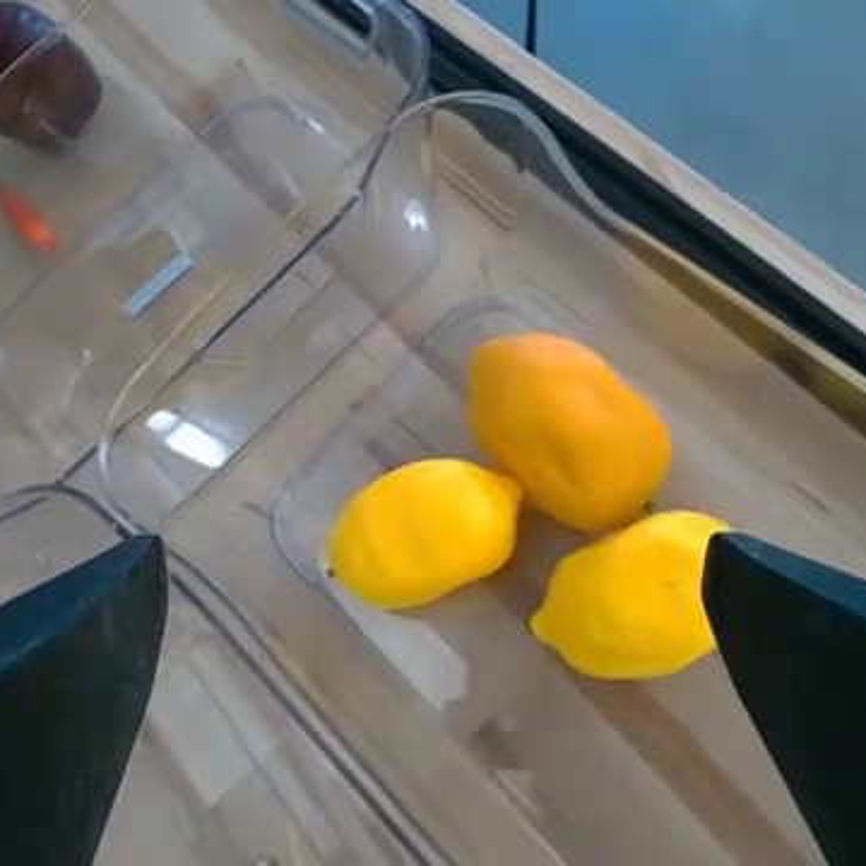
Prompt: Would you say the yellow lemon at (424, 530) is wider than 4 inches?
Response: No

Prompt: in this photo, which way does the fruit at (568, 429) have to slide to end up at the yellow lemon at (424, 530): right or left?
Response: left

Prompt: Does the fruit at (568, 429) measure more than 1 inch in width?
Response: Yes

